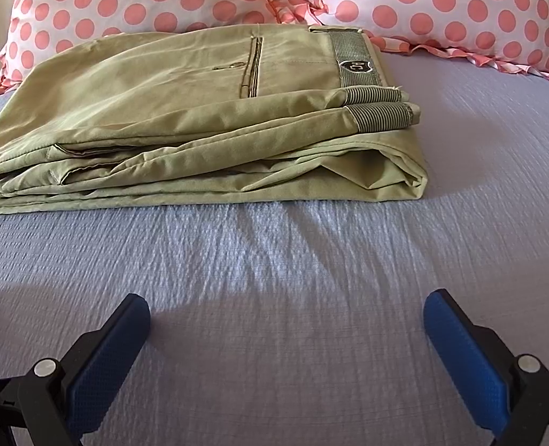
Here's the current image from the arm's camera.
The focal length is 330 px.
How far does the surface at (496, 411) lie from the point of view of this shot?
5.5 cm
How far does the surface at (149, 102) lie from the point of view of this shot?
18.5 cm
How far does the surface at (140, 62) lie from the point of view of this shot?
24.2 cm
